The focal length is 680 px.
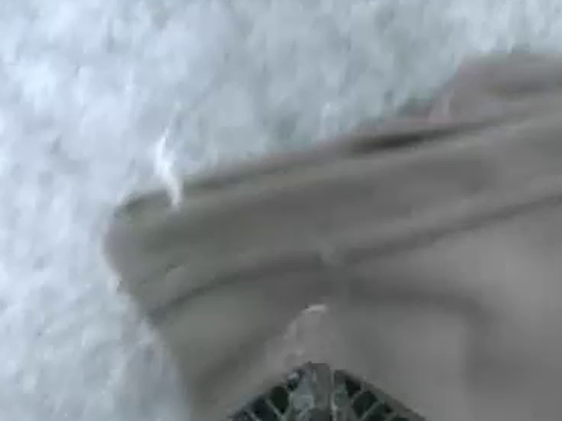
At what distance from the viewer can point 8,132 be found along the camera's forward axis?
160 millimetres

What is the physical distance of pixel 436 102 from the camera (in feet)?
0.50

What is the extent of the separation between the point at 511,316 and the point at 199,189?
0.07m

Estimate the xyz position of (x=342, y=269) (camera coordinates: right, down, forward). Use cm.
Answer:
(1.3, 1.3, 14.8)

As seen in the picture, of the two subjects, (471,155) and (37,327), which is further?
(37,327)

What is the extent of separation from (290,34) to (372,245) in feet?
0.16

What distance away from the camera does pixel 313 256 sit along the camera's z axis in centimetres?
14.8

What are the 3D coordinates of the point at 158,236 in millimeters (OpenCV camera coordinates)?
(-26, 6, 152)

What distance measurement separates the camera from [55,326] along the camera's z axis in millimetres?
163

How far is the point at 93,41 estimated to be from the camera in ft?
0.52

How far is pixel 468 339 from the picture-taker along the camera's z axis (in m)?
0.15

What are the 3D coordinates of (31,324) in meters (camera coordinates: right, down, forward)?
(-0.056, 0.026, 0.163)

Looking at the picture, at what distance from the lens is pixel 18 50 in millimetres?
159

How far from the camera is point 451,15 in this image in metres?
0.15

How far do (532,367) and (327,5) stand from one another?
93 mm

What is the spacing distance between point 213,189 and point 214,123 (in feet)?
0.05

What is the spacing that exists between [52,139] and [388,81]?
0.07 metres

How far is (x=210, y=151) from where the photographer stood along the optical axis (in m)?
0.16

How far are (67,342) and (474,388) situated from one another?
94 mm
